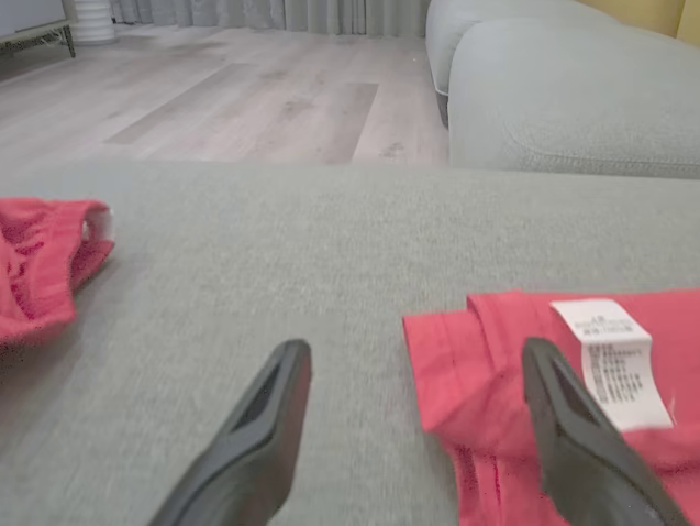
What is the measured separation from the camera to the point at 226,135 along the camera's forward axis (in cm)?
169.3

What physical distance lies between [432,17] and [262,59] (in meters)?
0.875

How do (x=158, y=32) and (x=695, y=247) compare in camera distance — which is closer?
(x=695, y=247)

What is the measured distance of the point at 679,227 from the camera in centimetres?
30.0

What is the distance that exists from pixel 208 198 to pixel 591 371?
0.890 ft

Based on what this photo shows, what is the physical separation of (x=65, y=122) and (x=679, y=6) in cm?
184.5

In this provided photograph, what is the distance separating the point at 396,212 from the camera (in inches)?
12.98

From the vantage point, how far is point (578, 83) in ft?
2.428

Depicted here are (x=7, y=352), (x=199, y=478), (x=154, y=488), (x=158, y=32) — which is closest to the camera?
(x=199, y=478)

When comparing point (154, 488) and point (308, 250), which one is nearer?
point (154, 488)

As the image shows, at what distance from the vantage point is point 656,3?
1515 millimetres

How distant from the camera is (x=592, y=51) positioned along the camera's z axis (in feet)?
3.036

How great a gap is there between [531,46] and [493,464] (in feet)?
3.319

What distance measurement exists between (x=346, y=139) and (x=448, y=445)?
5.185 feet

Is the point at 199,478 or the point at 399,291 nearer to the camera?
the point at 199,478

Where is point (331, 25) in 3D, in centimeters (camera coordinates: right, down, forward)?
(-10.3, -145.8, 349.2)

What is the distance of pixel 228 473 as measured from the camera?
2.88 inches

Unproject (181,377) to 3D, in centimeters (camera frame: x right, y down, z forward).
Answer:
(-6.4, 4.4, 21.1)

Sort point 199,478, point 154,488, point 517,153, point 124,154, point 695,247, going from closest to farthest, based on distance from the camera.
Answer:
point 199,478 < point 154,488 < point 695,247 < point 517,153 < point 124,154

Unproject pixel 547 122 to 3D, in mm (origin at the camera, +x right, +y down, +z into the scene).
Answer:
(235, -167, 633)

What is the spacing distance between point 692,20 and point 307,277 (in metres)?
1.526

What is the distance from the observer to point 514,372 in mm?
169

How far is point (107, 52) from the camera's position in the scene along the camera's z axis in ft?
9.367
